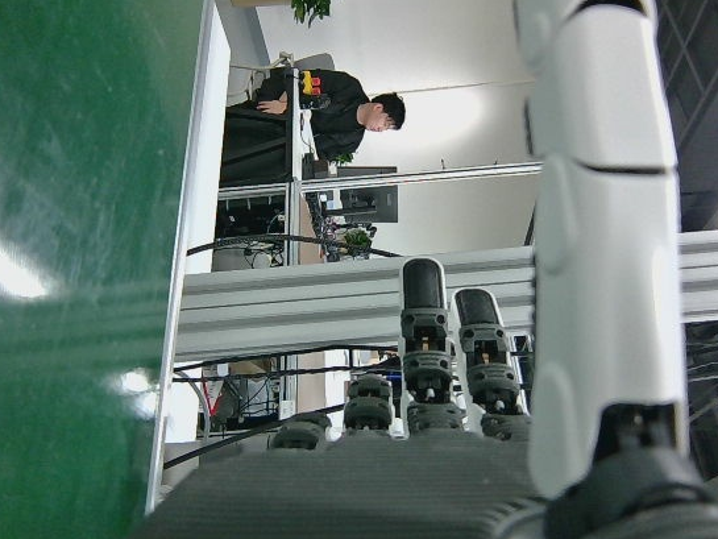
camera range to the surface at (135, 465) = 24.5 cm
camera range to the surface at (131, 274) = 25.3 cm
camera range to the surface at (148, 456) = 25.8 cm
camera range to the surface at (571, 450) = 6.9 cm
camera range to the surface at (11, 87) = 17.5 cm
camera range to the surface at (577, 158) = 7.2 cm
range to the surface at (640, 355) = 6.6 cm
